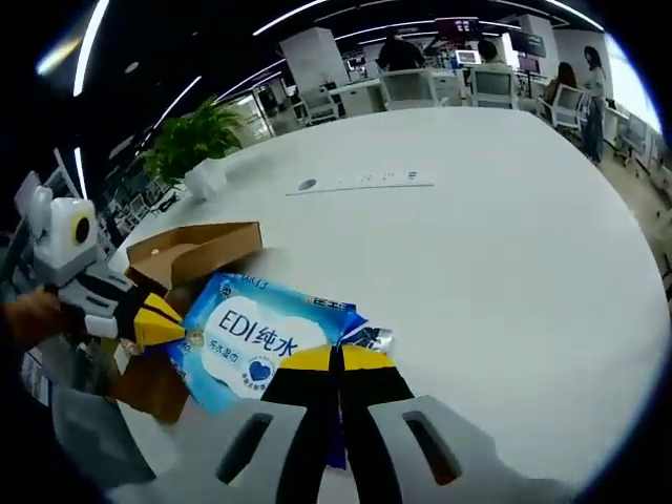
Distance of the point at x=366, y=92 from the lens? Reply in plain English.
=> The camera sees the point at x=366, y=92 at a depth of 92.4 inches.
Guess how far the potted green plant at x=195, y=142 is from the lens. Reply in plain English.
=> From where the picture was taken, the potted green plant at x=195, y=142 is about 20.8 inches away.
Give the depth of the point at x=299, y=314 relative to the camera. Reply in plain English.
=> The camera is separated from the point at x=299, y=314 by 6.0 inches.
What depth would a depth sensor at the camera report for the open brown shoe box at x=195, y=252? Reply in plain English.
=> The camera sees the open brown shoe box at x=195, y=252 at a depth of 8.2 inches.
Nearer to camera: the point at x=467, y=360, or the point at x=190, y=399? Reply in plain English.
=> Comparing how far the point at x=467, y=360 and the point at x=190, y=399 are from the camera, the nearer is the point at x=467, y=360.
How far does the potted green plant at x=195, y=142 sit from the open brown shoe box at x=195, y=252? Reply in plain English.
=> The real-world distance between the open brown shoe box at x=195, y=252 and the potted green plant at x=195, y=142 is approximately 21.5 inches.
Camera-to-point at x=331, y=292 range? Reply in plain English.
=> Seen from the camera, the point at x=331, y=292 lies at a depth of 9.4 inches.
